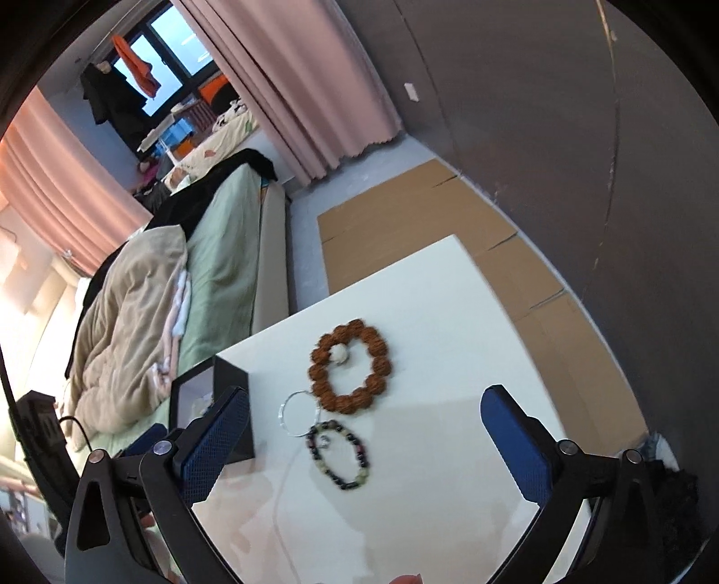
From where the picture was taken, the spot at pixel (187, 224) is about 857 mm away.
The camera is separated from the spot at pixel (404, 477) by 192 mm.
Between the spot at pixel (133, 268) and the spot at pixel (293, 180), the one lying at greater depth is the spot at pixel (293, 180).
